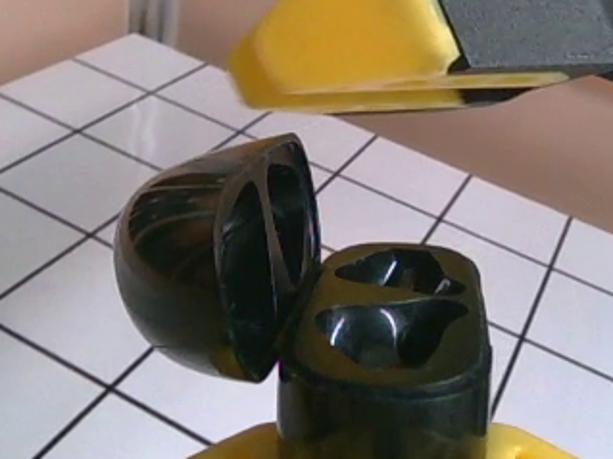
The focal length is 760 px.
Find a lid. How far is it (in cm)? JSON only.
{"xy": [218, 250], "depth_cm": 6.8}
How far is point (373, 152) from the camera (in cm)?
71.9
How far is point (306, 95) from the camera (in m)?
0.171
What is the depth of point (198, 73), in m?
0.774
